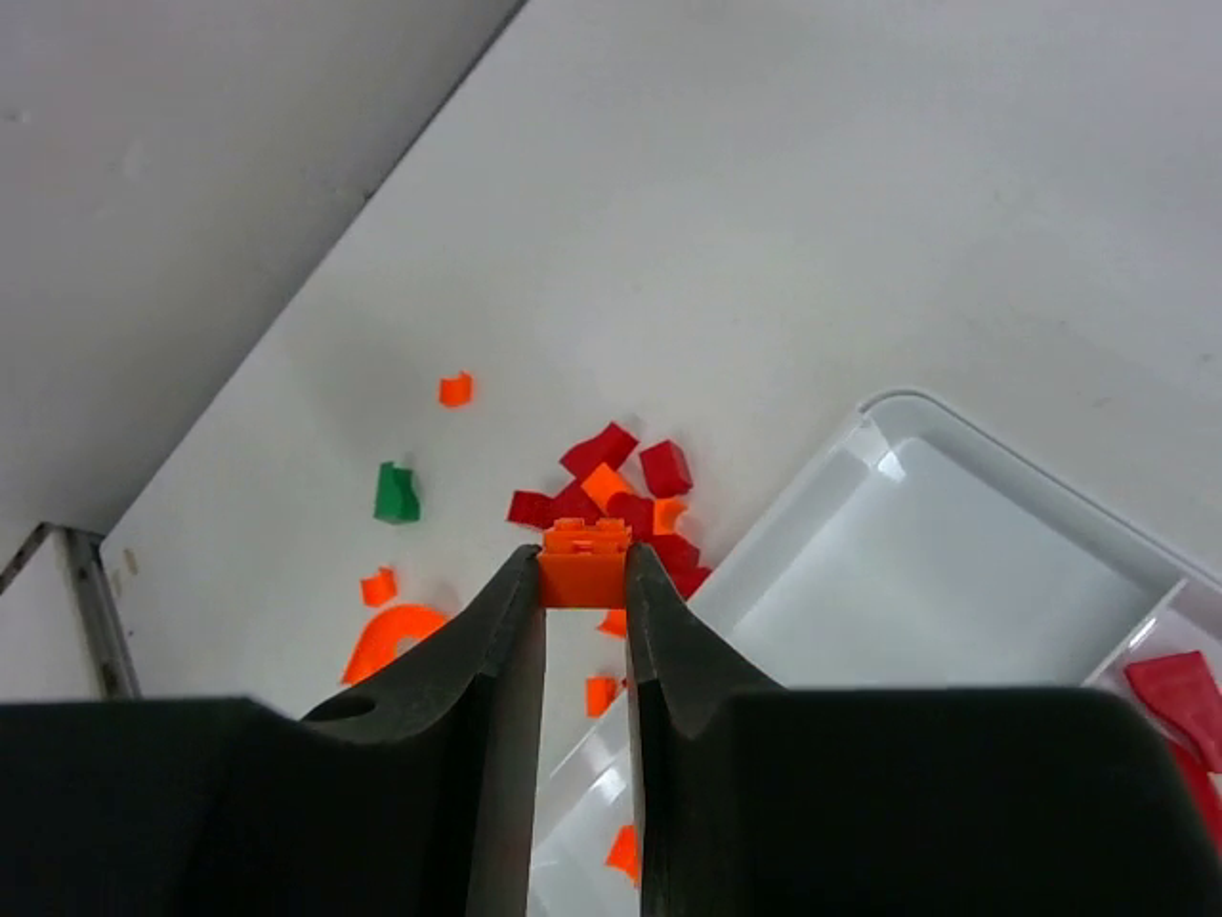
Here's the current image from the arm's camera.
[INFO] the white tray at x=923, y=558 → the bright orange lego at x=583, y=558 length: 7 in
